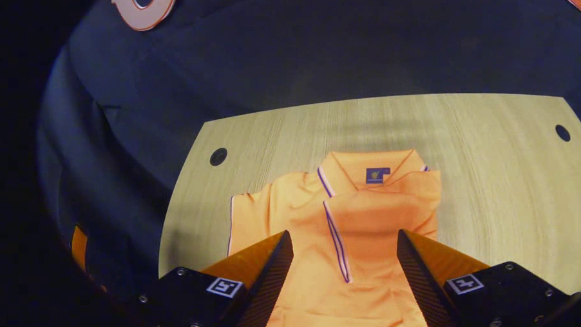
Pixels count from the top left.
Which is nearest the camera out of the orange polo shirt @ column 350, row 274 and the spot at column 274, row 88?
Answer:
The orange polo shirt @ column 350, row 274.
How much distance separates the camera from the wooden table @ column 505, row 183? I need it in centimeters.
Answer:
Approximately 19.9 cm.
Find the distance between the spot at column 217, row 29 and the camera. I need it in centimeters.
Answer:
Approximately 29.1 cm.
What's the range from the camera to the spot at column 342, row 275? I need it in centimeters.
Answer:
Approximately 23.8 cm.
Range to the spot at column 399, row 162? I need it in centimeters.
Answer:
Approximately 31.1 cm.
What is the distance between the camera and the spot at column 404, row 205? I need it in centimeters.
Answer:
Approximately 26.0 cm.
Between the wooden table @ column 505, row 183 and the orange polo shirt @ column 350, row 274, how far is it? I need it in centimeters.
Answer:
Approximately 30.5 cm.
